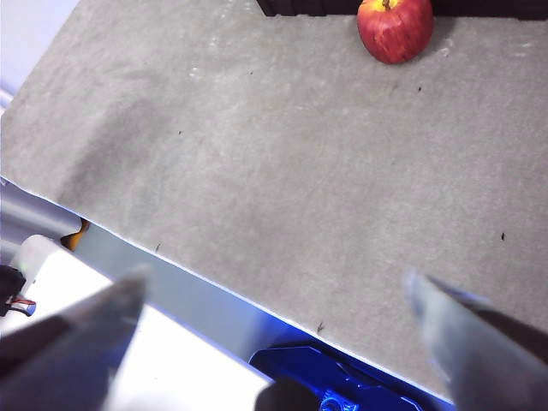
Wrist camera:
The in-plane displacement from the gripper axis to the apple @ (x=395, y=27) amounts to 10.4 centimetres to the right and 9.4 centimetres up.
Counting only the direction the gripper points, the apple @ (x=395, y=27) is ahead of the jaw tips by 26.8 centimetres.
